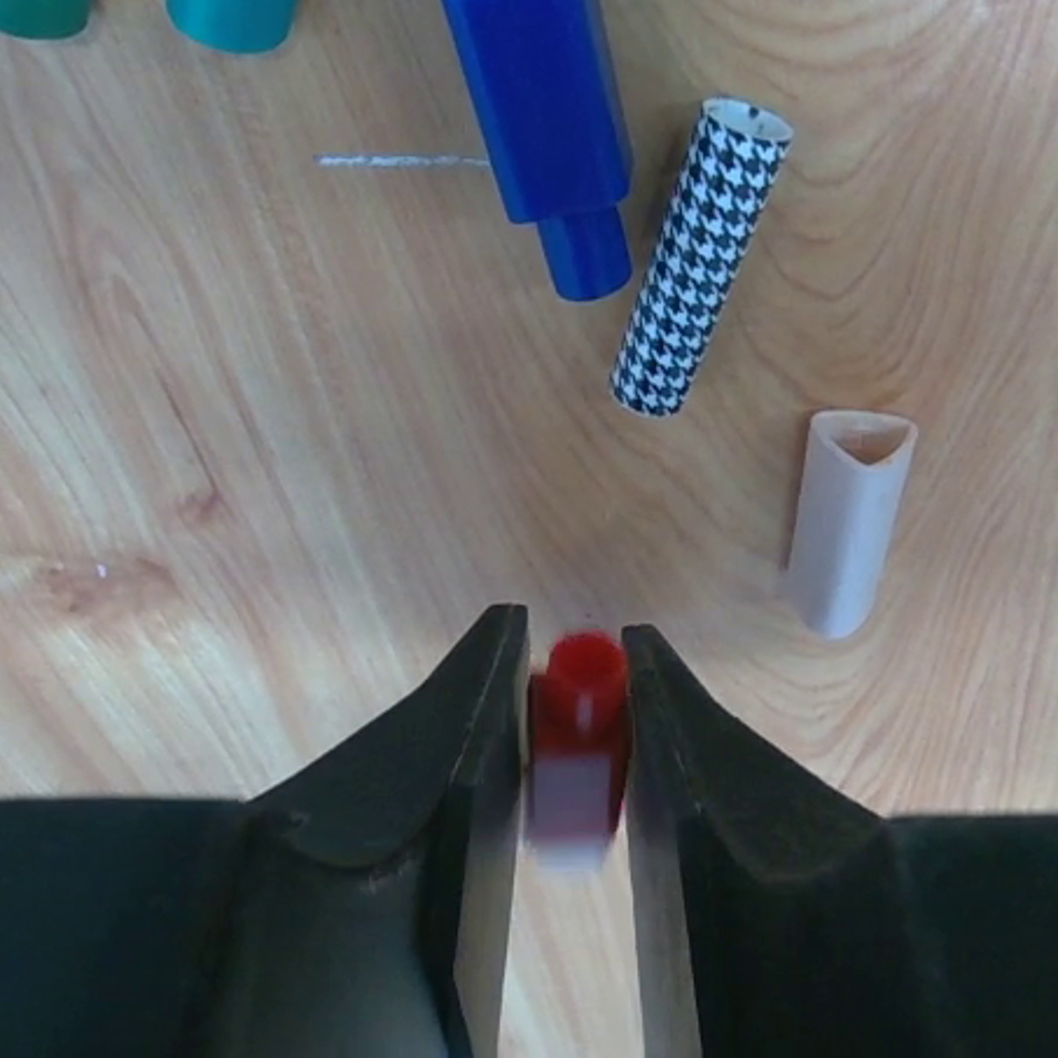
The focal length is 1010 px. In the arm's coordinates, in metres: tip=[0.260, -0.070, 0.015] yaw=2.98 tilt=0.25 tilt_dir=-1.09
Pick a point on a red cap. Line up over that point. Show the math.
Red cap: pixel (580, 743)
Where the gripper would land: (568, 632)
Error right in the image ≈ 0.005 m
Error up in the image ≈ 0.005 m, ignoring height (the point only appears below the landing spot because of the viewpoint)
Image right, in the arm's axes = (cos(yaw), sin(yaw)) = (cos(2.98), sin(2.98)) = (-0.987, 0.161)
Image up, in the arm's axes = (-sin(yaw), cos(yaw)) = (-0.161, -0.987)
Move = error right · image right + error up · image up = 0.005 · (-0.987, 0.161) + 0.005 · (-0.161, -0.987) = (-0.006, -0.004) m
Target = tip + move = (0.260, -0.070) + (-0.006, -0.004) = (0.254, -0.074) m
Distance to move = √((-0.006)² + (-0.004)²) = 0.007 m
Already lined up (within 0.02 m)? 0.007 < 0.02, so yes
